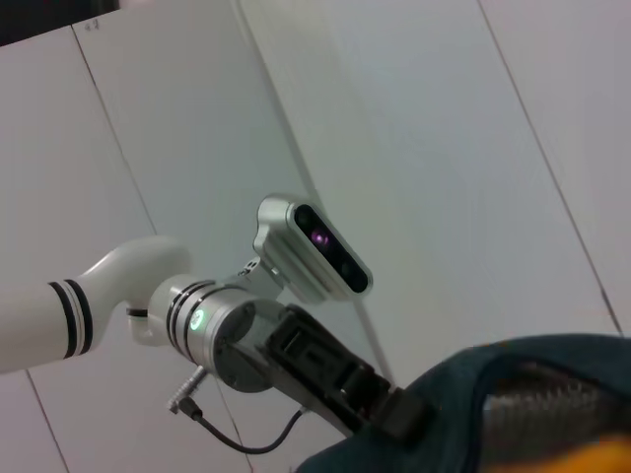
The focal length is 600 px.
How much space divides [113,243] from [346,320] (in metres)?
0.522

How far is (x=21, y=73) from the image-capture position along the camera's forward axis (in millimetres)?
1260

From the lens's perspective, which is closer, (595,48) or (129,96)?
(595,48)

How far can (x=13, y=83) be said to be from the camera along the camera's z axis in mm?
1256

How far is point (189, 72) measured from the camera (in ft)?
4.281

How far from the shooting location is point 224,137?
4.295ft

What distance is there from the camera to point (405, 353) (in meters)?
1.119

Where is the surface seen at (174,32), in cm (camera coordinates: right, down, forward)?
(-32.0, -44.7, 130.1)

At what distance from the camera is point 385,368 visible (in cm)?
124.8

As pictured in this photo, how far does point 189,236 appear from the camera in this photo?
1296 mm

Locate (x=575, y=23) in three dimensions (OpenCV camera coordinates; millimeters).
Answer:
(203, -173, 483)

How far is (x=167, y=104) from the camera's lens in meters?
1.299

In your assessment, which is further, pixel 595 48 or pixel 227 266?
pixel 227 266

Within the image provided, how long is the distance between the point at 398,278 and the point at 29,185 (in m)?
0.796

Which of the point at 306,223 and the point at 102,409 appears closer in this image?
the point at 306,223

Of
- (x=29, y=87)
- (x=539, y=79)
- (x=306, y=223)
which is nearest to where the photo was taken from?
(x=306, y=223)

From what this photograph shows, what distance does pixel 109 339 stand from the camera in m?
1.319

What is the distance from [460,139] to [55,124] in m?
0.929

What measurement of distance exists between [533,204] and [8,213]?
3.498ft

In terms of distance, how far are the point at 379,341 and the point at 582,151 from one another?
76.4 cm

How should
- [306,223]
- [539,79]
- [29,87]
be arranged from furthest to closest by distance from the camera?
[29,87] > [539,79] > [306,223]

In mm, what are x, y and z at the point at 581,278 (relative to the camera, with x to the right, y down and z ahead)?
(256, 40, 595)

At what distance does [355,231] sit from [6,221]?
2.371 ft
